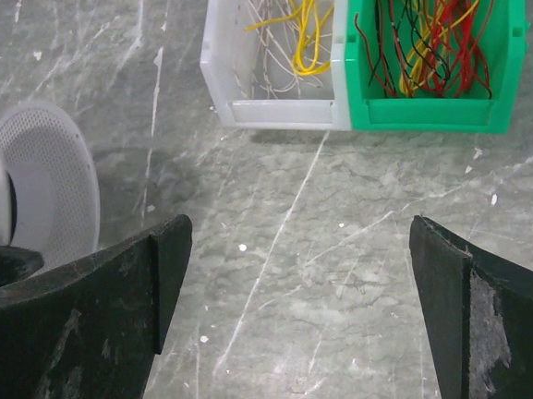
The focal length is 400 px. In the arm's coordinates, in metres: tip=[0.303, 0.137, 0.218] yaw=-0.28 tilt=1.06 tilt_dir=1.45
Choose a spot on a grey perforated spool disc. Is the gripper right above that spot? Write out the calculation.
Grey perforated spool disc: pixel (50, 167)
Going straight down, the gripper lands at: (375, 235)
Offset right in the picture ≈ -0.272 m
Offset up in the picture ≈ 0.058 m
Picture right, in the arm's axes = (cos(yaw), sin(yaw)) = (cos(-0.28), sin(-0.28)) = (0.961, -0.276)
Picture up, in the arm's axes = (-sin(yaw), cos(yaw)) = (0.276, 0.961)
Move = offset right × picture right + offset up × picture up = -0.272 × (0.961, -0.276) + 0.058 × (0.276, 0.961) = (-0.245, 0.131) m
Target = tip + move = (0.303, 0.137) + (-0.245, 0.131) = (0.058, 0.268) m
Distance to move = √((-0.245)² + 0.131²) = 0.278 m
Lined up (within 0.02 m)? 0.278 ≥ 0.02, so no
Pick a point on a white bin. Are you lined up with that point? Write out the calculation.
White bin: pixel (311, 108)
Going straight down, the gripper lands at: (375, 235)
Offset right in the picture ≈ -0.044 m
Offset up in the picture ≈ 0.104 m
Picture right, in the arm's axes = (cos(yaw), sin(yaw)) = (cos(-0.28), sin(-0.28)) = (0.961, -0.276)
Picture up, in the arm's axes = (-sin(yaw), cos(yaw)) = (0.276, 0.961)
Move = offset right × picture right + offset up × picture up = -0.044 × (0.961, -0.276) + 0.104 × (0.276, 0.961) = (-0.014, 0.112) m
Target = tip + move = (0.303, 0.137) + (-0.014, 0.112) = (0.289, 0.249) m
Distance to move = √((-0.014)² + 0.112²) = 0.113 m
Lined up (within 0.02 m)? 0.113 ≥ 0.02, so no
